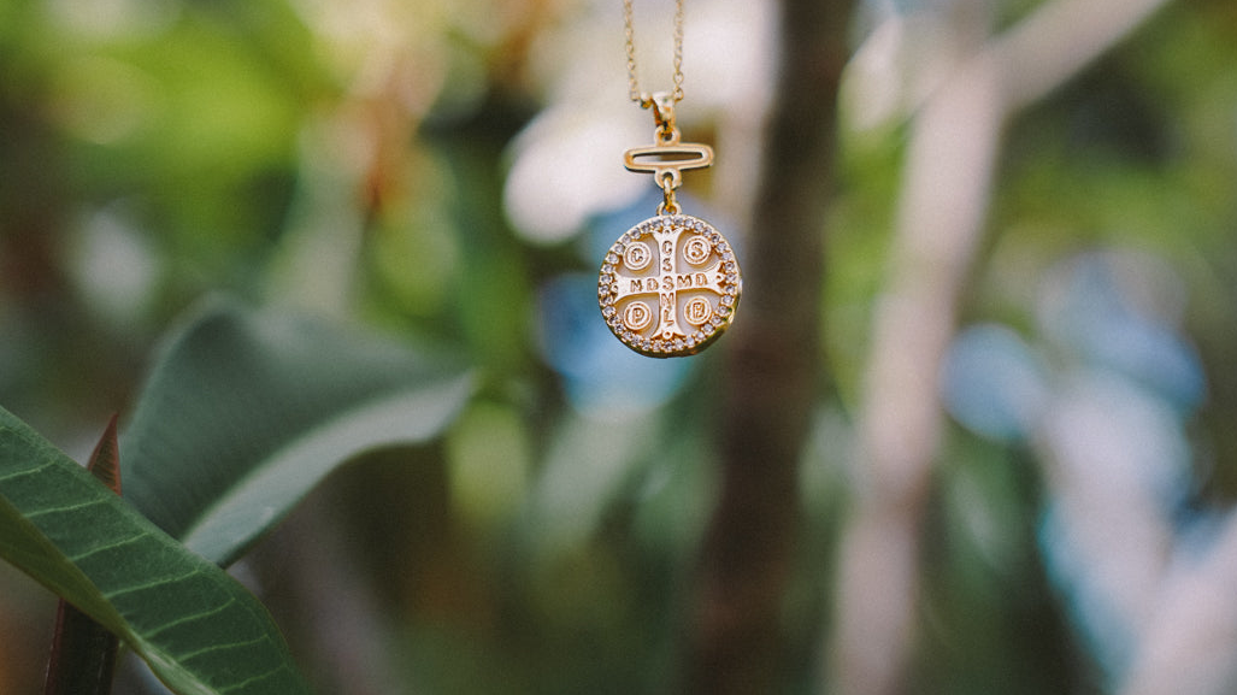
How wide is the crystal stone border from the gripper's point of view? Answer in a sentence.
The width across the crystal stone border works out to 15 millimetres.
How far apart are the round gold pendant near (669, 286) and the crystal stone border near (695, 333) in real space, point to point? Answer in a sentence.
In the real scene, the round gold pendant near (669, 286) and the crystal stone border near (695, 333) are separated by 6 millimetres, point to point.
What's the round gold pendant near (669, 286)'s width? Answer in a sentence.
Measured across, the round gold pendant near (669, 286) comes to 15 millimetres.
